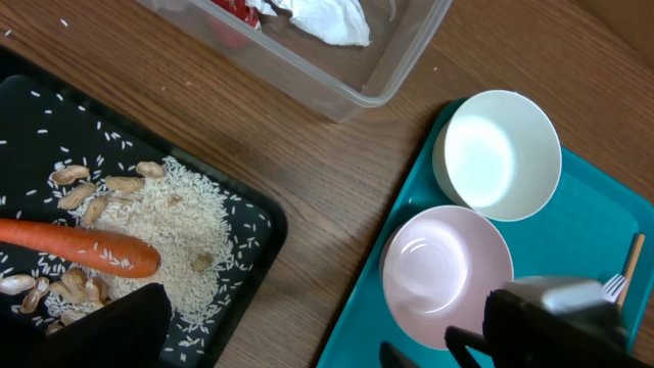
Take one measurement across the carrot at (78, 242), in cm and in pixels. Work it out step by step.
Real size ≈ 2.4 cm
Opposite edges: (74, 260), (82, 229)
Size in the image = √((82 - 74)² + (260 - 229)²) = 32 px
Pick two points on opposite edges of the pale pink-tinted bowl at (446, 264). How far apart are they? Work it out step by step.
Real size ≈ 11.6 cm
Opposite edges: (386, 302), (506, 247)
Size in the image = √((506 - 386)² + (302 - 247)²) = 132 px
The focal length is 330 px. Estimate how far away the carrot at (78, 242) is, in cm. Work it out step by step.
Distance from the camera = focal length × real size / size in the image = 330 × 2.4 / 32 = 24.8 cm
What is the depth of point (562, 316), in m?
0.136
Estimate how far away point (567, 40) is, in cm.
38.6
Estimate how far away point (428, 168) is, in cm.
33.5
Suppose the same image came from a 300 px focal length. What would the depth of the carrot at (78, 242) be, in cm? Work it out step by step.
Distance from the camera = focal length × real size / size in the image = 300 × 2.4 / 32 = 22.5 cm
